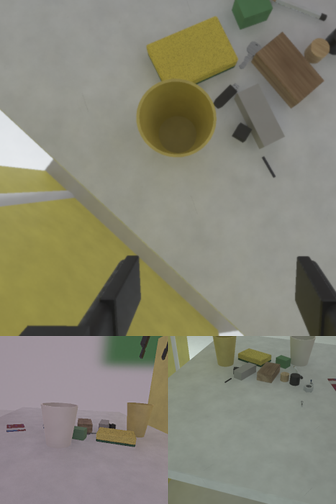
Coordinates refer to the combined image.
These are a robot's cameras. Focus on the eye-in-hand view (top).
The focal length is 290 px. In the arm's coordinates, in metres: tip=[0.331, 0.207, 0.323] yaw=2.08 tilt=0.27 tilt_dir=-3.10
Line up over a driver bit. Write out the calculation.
Driver bit: pixel (268, 167)
Spot straight below the gripper: (192, 216)
Error right in the image ≈ 0.105 m
Error up in the image ≈ 0.066 m
Image right, in the arm's axes = (cos(yaw), sin(yaw)) = (cos(2.08), sin(2.08)) = (-0.487, 0.873)
Image up, in the arm's axes = (-sin(yaw), cos(yaw)) = (-0.873, -0.487)
Move = error right × image right + error up × image up = 0.105 × (-0.487, 0.873) + 0.066 × (-0.873, -0.487) = (-0.109, 0.060) m
New position = tip + move = (0.331, 0.207) + (-0.109, 0.060) = (0.222, 0.267) m
Distance to move = √((-0.109)² + 0.060²) = 0.124 m
Lined up to begin with (within 0.02 m)? 0.124 ≥ 0.02, so no
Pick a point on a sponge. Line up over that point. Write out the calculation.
Sponge: pixel (193, 52)
Spot straight below the gripper: (192, 216)
Error right in the image ≈ -0.001 m
Error up in the image ≈ 0.216 m
Image right, in the arm's axes = (cos(yaw), sin(yaw)) = (cos(2.08), sin(2.08)) = (-0.487, 0.873)
Image up, in the arm's axes = (-sin(yaw), cos(yaw)) = (-0.873, -0.487)
Move = error right × image right + error up × image up = -0.001 × (-0.487, 0.873) + 0.216 × (-0.873, -0.487) = (-0.188, -0.106) m
New position = tip + move = (0.331, 0.207) + (-0.188, -0.106) = (0.143, 0.101) m
Distance to move = √((-0.188)² + (-0.106)²) = 0.216 m
Lined up to begin with (within 0.02 m)? 0.216 ≥ 0.02, so no
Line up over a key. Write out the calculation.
Key: pixel (251, 53)
Spot straight below the gripper: (192, 216)
Error right in the image ≈ 0.082 m
Error up in the image ≈ 0.229 m
Image right, in the arm's axes = (cos(yaw), sin(yaw)) = (cos(2.08), sin(2.08)) = (-0.487, 0.873)
Image up, in the arm's axes = (-sin(yaw), cos(yaw)) = (-0.873, -0.487)
Move = error right × image right + error up × image up = 0.082 × (-0.487, 0.873) + 0.229 × (-0.873, -0.487) = (-0.240, -0.040) m
New position = tip + move = (0.331, 0.207) + (-0.240, -0.040) = (0.091, 0.167) m
Distance to move = √((-0.240)² + (-0.040)²) = 0.243 m
Lined up to begin with (within 0.02 m)? 0.243 ≥ 0.02, so no
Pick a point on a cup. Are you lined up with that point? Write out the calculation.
Cup: pixel (176, 118)
Spot straight below the gripper: (192, 216)
Error right in the image ≈ -0.023 m
Error up in the image ≈ 0.132 m
Image right, in the arm's axes = (cos(yaw), sin(yaw)) = (cos(2.08), sin(2.08)) = (-0.487, 0.873)
Image up, in the arm's axes = (-sin(yaw), cos(yaw)) = (-0.873, -0.487)
Move = error right × image right + error up × image up = -0.023 × (-0.487, 0.873) + 0.132 × (-0.873, -0.487) = (-0.104, -0.084) m
New position = tip + move = (0.331, 0.207) + (-0.104, -0.084) = (0.227, 0.123) m
Distance to move = √((-0.104)² + (-0.084)²) = 0.134 m
Lined up (within 0.02 m)? 0.134 ≥ 0.02, so no
